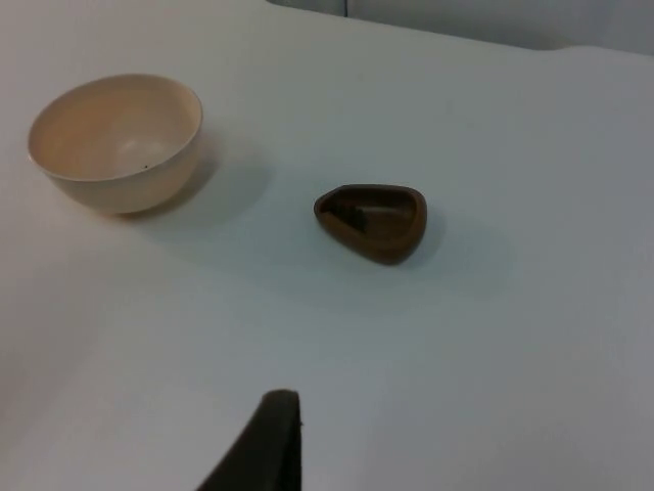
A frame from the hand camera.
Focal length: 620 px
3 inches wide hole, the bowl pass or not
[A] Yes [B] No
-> B
